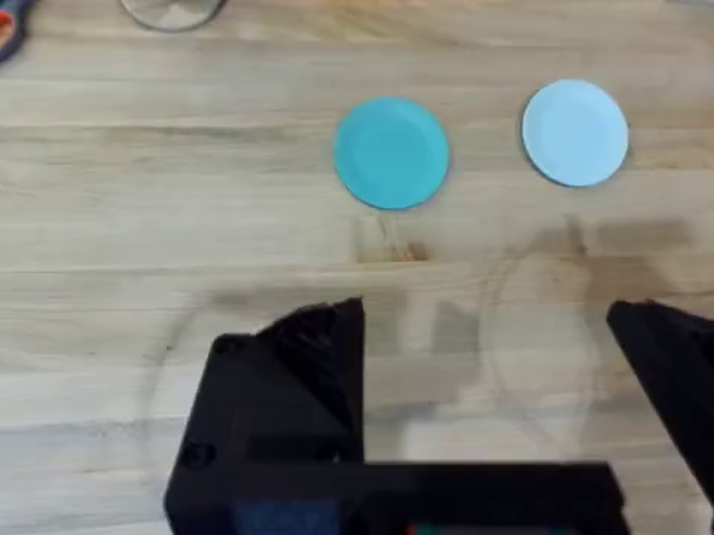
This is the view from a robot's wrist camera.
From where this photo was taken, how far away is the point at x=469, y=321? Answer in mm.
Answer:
534
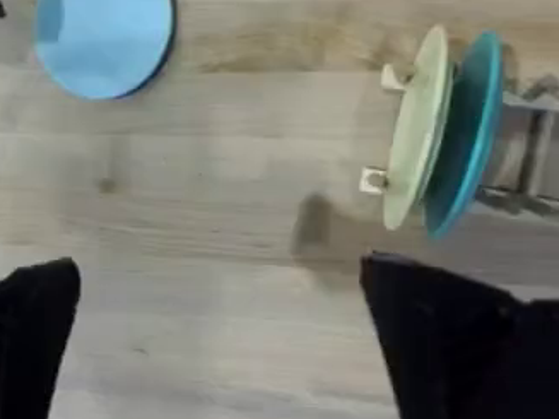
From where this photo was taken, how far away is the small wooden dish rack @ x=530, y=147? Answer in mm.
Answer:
406
